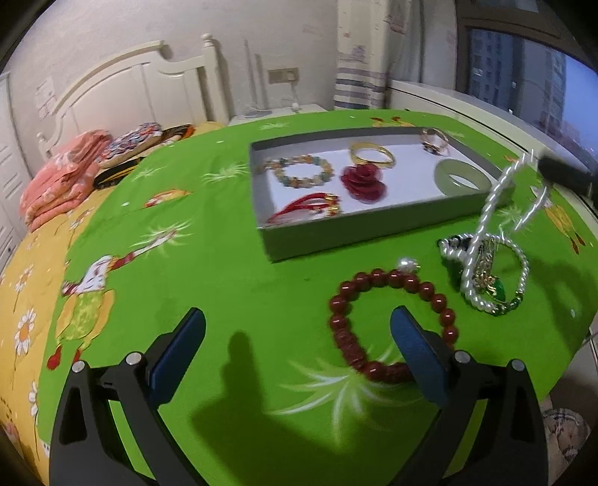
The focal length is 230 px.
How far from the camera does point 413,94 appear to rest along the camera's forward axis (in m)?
0.611

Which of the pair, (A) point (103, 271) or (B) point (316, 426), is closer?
(B) point (316, 426)

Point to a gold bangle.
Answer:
(371, 155)

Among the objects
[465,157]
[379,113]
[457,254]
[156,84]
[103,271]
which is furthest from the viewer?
[156,84]

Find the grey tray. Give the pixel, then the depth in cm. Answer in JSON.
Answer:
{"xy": [336, 235], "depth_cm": 16.1}

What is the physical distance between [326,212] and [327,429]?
160 mm

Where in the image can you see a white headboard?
(126, 93)

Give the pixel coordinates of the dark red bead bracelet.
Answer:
[388,325]

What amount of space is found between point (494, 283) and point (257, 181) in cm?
24.0

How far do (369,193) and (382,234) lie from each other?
4.6 centimetres

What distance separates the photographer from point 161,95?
0.941 m

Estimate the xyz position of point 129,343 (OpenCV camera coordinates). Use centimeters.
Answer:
(-12.5, 7.2, 12.4)

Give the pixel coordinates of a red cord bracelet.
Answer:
(307, 205)

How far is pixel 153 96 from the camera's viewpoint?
3.051 feet

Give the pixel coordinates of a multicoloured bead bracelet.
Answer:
(299,172)

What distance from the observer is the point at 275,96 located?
114.0 cm

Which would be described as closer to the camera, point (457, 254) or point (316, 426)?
point (316, 426)

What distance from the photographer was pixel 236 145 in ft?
1.148

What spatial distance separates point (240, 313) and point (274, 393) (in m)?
0.056

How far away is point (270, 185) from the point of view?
237 millimetres

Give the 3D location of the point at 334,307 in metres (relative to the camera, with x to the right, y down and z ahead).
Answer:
(0.021, 0.036, 0.132)

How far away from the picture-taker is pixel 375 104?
0.786 m

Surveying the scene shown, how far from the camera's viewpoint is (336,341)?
11.9 cm
